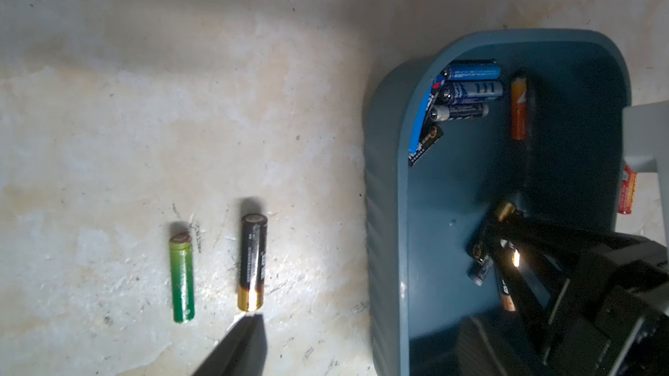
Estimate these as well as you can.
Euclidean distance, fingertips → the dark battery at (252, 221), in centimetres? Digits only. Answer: 10.3
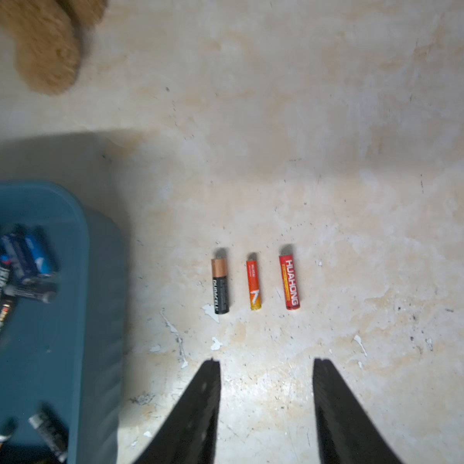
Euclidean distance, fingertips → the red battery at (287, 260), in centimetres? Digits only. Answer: 14.7
